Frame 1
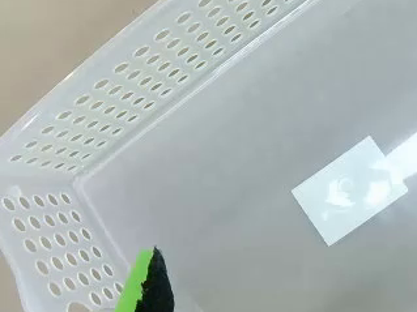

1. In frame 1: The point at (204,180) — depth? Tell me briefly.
The point at (204,180) sits about 255 millimetres away.
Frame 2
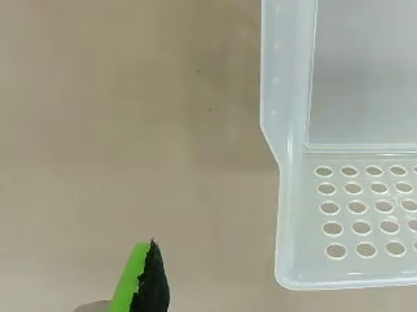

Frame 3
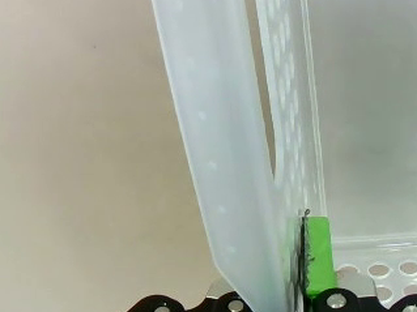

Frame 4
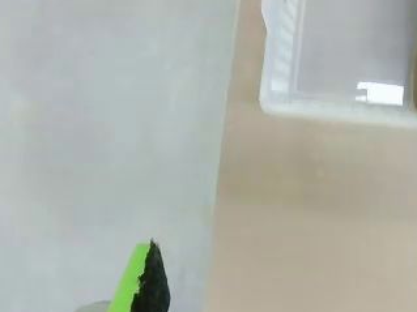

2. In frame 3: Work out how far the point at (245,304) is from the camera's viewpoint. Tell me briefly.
106 millimetres.
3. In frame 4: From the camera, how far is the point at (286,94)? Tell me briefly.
The camera is 384 millimetres from the point at (286,94).
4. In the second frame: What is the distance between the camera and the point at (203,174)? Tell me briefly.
Looks like 236 millimetres.
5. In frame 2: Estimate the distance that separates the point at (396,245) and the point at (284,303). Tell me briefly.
About 128 millimetres.
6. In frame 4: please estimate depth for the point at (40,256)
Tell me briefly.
It's roughly 1542 millimetres from the lens.
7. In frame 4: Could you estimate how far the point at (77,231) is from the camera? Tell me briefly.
Looks like 1488 millimetres.
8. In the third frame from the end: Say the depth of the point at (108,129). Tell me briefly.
I'd estimate 227 millimetres.
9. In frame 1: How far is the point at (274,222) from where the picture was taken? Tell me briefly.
Somewhere near 243 millimetres.
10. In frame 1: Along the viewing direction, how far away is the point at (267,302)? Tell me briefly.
Roughly 242 millimetres from the viewpoint.
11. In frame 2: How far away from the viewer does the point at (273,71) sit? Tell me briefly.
Roughly 122 millimetres.
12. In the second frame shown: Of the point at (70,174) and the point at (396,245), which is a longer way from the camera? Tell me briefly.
Looks like the point at (70,174).
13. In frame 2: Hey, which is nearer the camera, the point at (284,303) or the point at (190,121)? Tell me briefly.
The point at (190,121), by the look of it.
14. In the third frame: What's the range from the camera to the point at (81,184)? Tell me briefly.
Its depth is about 222 millimetres.
